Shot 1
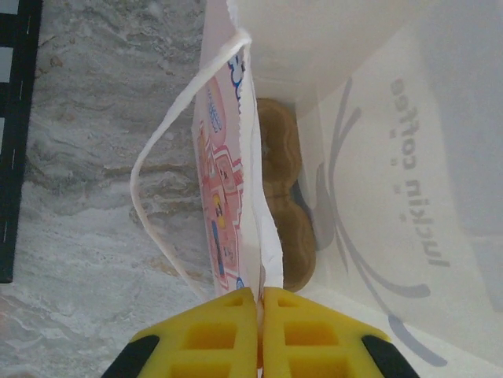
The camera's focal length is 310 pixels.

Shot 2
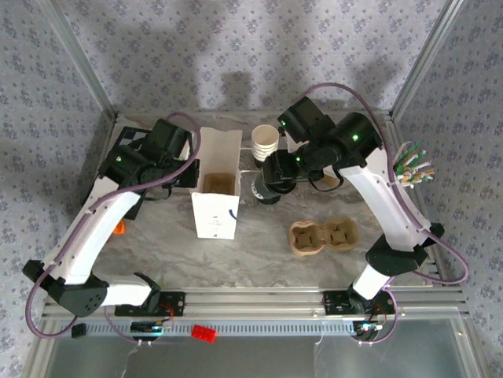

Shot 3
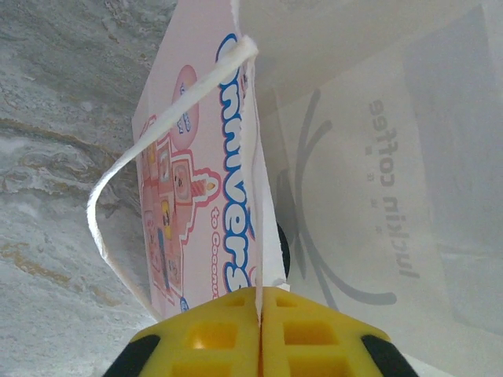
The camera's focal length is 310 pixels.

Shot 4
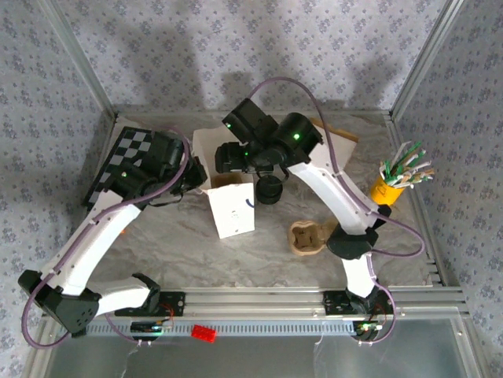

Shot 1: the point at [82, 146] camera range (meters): 0.372
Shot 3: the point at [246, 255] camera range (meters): 0.114
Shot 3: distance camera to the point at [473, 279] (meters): 0.150
